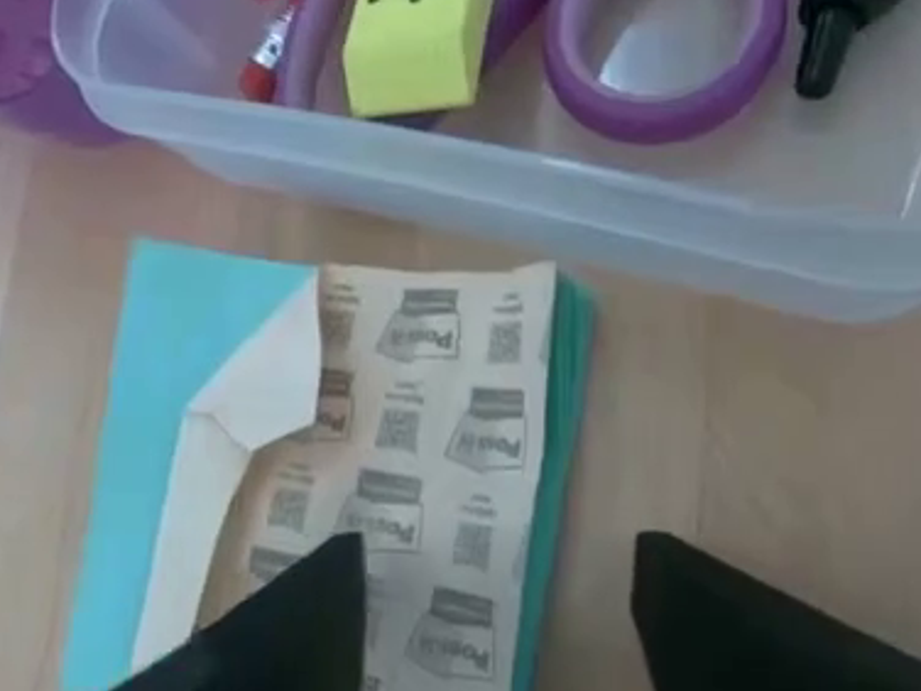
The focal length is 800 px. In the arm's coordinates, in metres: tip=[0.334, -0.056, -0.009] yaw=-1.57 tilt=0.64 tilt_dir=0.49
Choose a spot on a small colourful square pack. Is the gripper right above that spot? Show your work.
Small colourful square pack: pixel (375, 537)
Going straight down, the gripper lands at: (505, 571)
Gap right in the picture: about -0.016 m
Gap up in the picture: about 0.004 m
Picture right, in the arm's axes = (cos(yaw), sin(yaw)) = (cos(-1.57), sin(-1.57)) = (0.001, -1.000)
Picture up, in the arm's axes = (-sin(yaw), cos(yaw)) = (1.000, 0.001)
Move = gap right * picture right + gap up * picture up = -0.016 * (0.001, -1.000) + 0.004 * (1.000, 0.001) = (0.004, 0.016) m
Target = tip + move = (0.334, -0.056) + (0.004, 0.016) = (0.338, -0.040) m
Distance to move = sqrt(0.004^2 + 0.016^2) = 0.016 m
Lined up (within 0.02 m)? 0.016 < 0.02, so yes
